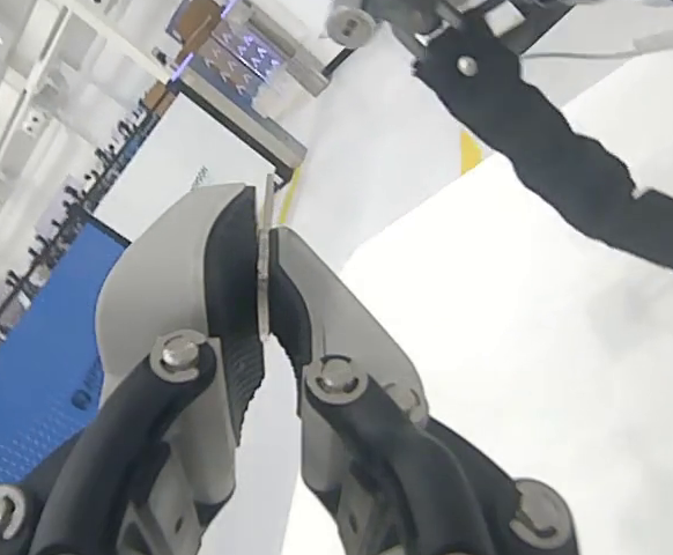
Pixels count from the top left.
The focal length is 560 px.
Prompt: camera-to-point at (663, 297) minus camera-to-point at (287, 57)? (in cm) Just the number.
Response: -393

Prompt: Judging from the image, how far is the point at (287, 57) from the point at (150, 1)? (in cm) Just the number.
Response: 179

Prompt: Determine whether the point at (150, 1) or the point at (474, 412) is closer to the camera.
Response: point at (474, 412)

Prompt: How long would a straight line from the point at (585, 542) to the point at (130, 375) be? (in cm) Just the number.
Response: 34

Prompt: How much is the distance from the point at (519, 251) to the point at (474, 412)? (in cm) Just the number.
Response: 16

